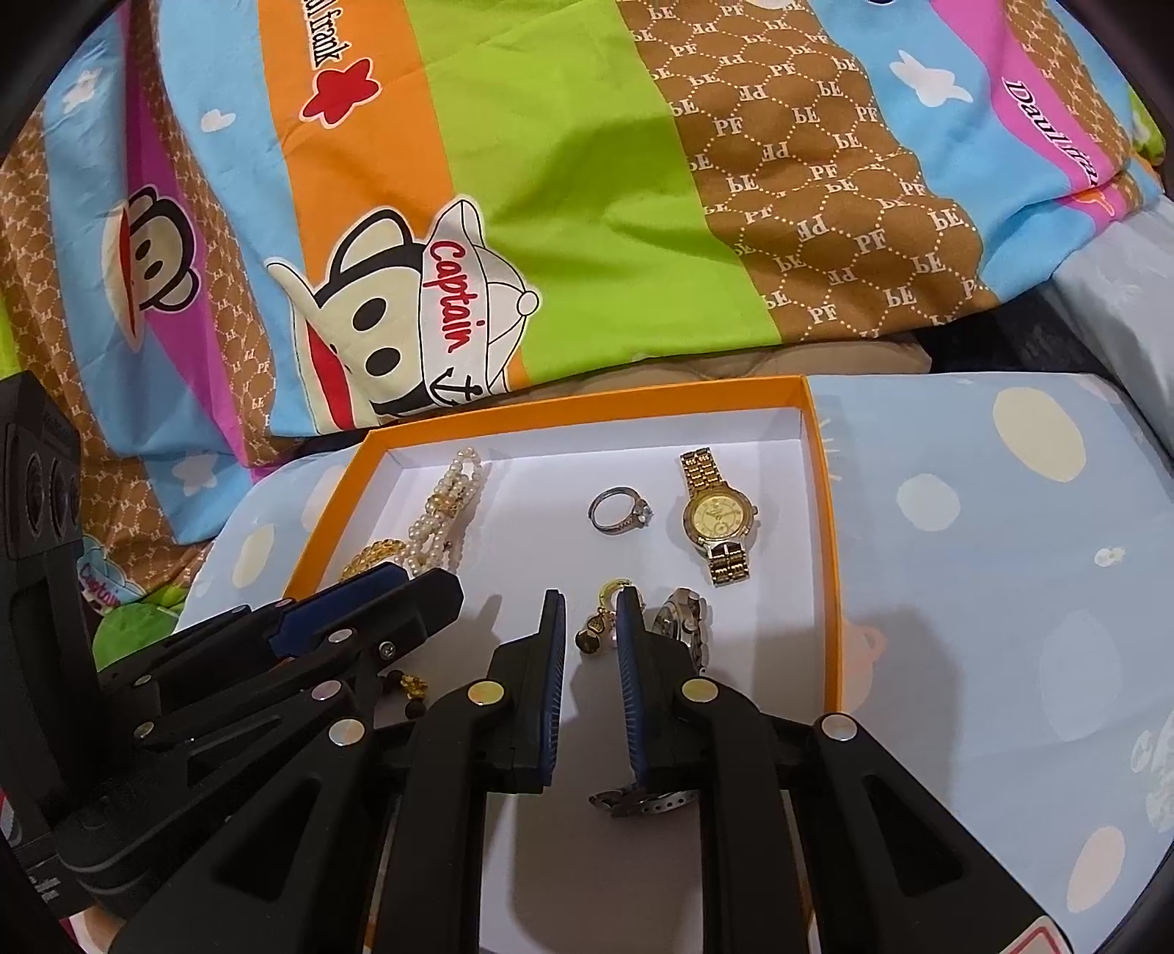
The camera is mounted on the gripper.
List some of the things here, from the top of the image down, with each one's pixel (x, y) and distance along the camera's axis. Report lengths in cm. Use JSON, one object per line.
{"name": "orange white box", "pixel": [578, 494], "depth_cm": 18.3}
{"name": "silver ring", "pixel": [641, 513], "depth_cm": 16.6}
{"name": "gold wristwatch", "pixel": [718, 519], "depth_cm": 14.2}
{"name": "gold earring", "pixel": [589, 639], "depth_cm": 14.2}
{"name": "gold earring", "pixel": [415, 688], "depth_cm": 14.9}

